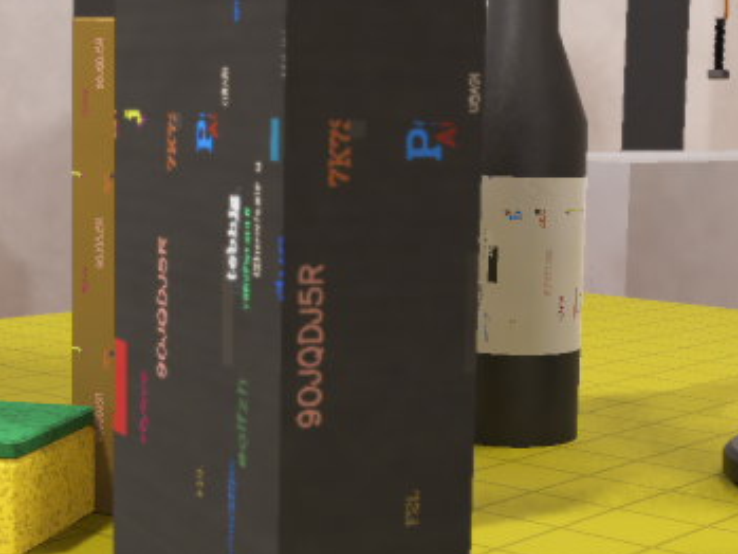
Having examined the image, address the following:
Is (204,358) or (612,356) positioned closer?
(204,358)

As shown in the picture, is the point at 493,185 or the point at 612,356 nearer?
the point at 493,185

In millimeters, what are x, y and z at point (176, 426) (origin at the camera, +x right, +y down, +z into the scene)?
(-37, 29, 316)

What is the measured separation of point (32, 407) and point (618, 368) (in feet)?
1.395

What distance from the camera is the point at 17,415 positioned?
0.550m

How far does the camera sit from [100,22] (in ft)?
1.819

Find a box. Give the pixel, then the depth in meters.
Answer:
[294,371], 0.274 meters

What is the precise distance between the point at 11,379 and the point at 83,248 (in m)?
0.293

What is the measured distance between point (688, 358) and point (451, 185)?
2.268 feet

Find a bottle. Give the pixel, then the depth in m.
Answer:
[529,212], 0.682 m

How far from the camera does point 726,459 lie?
2.073 ft

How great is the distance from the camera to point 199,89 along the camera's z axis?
0.300 meters

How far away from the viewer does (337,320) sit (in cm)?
27.6

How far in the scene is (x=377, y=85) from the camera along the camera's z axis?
0.275 m

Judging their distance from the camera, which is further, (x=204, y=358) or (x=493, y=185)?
(x=493, y=185)

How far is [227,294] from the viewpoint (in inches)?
11.48

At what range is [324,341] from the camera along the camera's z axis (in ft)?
0.904

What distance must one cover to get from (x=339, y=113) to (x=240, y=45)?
0.078ft

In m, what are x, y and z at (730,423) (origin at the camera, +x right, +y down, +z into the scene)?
(0.168, 0.069, 0.753)
